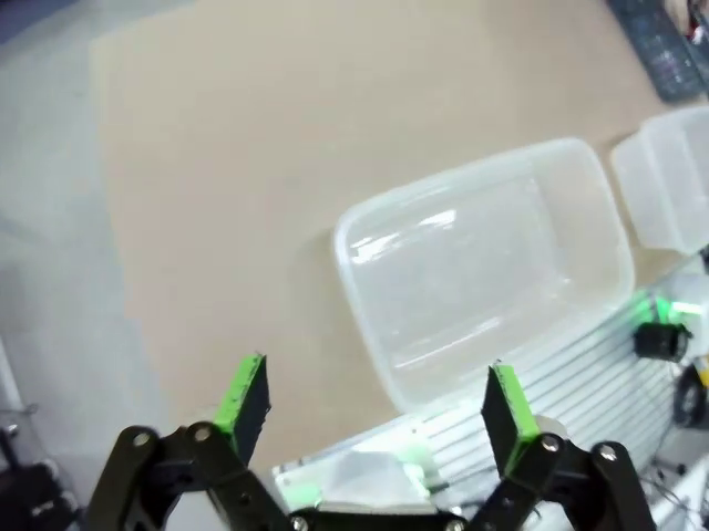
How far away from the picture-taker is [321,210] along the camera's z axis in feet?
1.460

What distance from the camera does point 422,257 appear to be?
0.462 m

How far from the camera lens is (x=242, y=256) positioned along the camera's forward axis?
0.427 m

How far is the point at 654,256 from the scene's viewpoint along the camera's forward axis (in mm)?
539

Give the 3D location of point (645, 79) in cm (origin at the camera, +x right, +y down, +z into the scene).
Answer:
(56.7, -37.4, 56.7)

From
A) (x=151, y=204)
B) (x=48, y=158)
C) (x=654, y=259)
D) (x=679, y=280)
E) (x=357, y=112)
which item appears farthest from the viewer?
(x=48, y=158)

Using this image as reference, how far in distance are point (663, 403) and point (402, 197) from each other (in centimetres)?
81.9

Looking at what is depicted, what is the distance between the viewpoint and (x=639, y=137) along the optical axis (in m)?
0.436

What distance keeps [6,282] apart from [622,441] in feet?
6.242

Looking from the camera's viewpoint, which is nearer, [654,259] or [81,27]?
[654,259]

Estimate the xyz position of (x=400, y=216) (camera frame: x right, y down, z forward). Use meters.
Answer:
(0.054, -0.064, 0.460)

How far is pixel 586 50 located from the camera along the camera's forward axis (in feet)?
1.770

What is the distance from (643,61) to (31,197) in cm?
180.1

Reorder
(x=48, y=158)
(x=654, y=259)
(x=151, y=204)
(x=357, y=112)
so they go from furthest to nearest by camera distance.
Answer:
(x=48, y=158), (x=654, y=259), (x=357, y=112), (x=151, y=204)

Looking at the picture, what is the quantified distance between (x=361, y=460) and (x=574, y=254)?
428 millimetres

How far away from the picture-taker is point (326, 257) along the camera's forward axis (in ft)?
1.453

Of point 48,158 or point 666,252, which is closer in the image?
point 666,252

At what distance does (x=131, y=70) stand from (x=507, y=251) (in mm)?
539

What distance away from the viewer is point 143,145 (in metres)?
0.415

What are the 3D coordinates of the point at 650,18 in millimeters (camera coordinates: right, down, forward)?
(549, -469, 481)

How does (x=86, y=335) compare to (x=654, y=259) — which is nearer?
(x=654, y=259)

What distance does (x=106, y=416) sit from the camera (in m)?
1.131

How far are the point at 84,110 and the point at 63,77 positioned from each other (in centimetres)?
20.9
